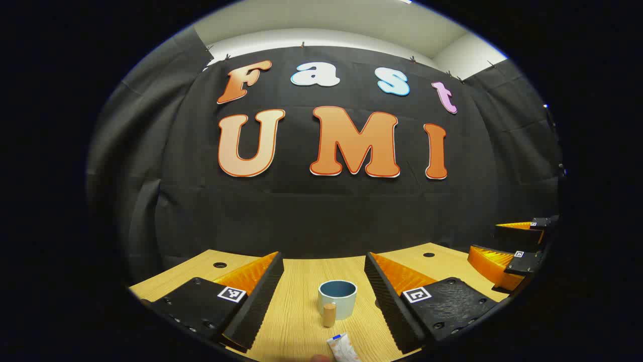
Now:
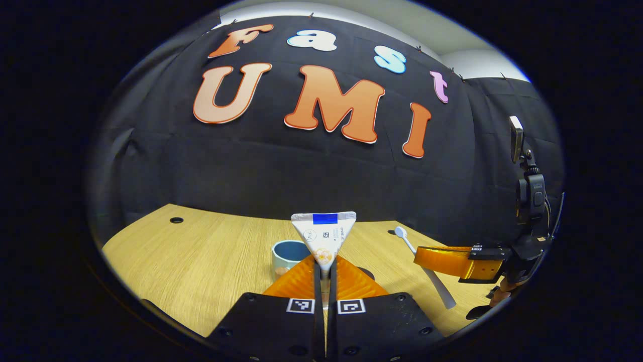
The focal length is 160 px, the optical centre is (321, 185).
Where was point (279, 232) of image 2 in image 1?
[320, 272]
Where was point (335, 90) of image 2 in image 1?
[351, 129]
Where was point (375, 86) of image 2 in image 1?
[387, 116]
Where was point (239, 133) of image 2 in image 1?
[270, 184]
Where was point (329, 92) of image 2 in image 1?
[346, 133]
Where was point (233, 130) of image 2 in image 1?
[263, 183]
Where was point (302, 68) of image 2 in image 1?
[315, 111]
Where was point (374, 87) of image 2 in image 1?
[387, 118]
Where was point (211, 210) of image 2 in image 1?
[252, 255]
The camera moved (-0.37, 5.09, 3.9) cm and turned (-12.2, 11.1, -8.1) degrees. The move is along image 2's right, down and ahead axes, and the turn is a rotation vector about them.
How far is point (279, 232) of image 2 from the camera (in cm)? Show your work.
Match in image 1: (320, 272)
Lens distortion: too large to triangulate
Depth by eye ≈ 52.6 cm
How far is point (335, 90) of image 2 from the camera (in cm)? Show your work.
Match in image 1: (351, 129)
Lens distortion: too large to triangulate
Depth by eye ≈ 52.5 cm
